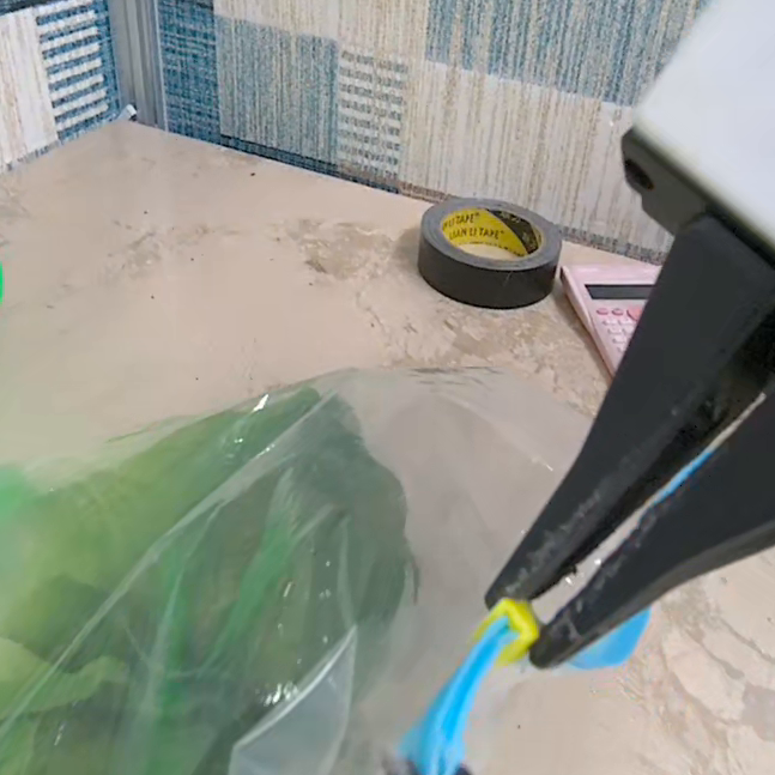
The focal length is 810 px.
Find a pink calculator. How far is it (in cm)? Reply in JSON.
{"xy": [609, 294], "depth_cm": 59.4}
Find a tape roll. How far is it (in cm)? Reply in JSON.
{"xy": [482, 264], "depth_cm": 56.5}
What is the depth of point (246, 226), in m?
0.64
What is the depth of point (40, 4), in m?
0.68
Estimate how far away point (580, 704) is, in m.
0.34
